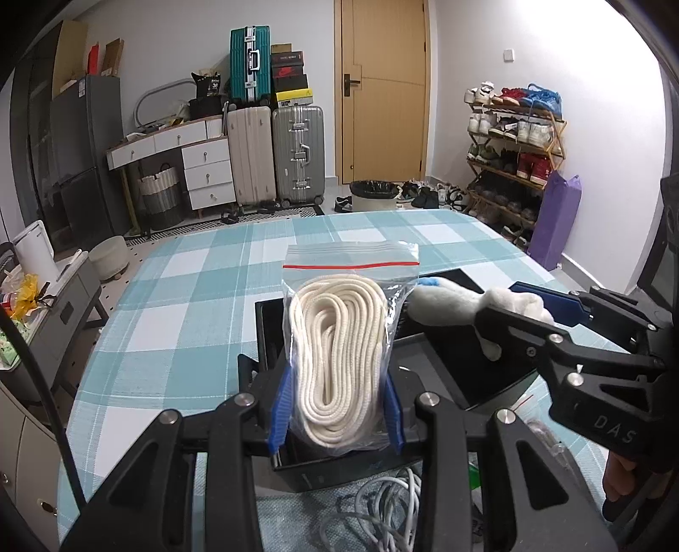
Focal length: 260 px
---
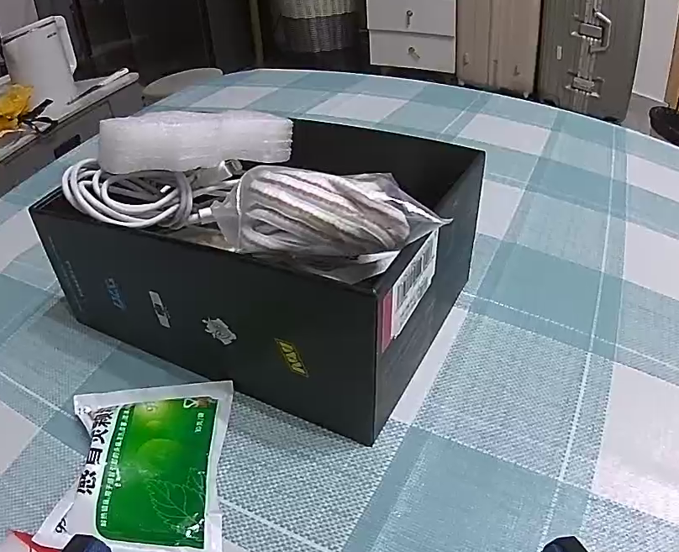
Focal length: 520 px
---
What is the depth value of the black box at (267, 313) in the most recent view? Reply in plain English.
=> It's 6.7 in away.
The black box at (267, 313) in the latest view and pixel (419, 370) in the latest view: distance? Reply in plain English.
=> 3.2 in or so.
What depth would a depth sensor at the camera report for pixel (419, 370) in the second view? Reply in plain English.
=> 8.6 in from the camera.
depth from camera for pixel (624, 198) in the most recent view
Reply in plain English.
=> Roughly 13.9 in.
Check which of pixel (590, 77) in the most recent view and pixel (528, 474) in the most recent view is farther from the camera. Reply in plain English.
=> Looks like pixel (590, 77) in the most recent view.
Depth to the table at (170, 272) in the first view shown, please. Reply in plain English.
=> Estimated at 13.5 in.
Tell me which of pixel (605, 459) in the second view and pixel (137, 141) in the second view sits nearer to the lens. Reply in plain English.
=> Pixel (605, 459) in the second view, by the look of it.
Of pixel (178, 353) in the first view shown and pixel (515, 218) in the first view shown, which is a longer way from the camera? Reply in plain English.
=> That's pixel (515, 218) in the first view shown.
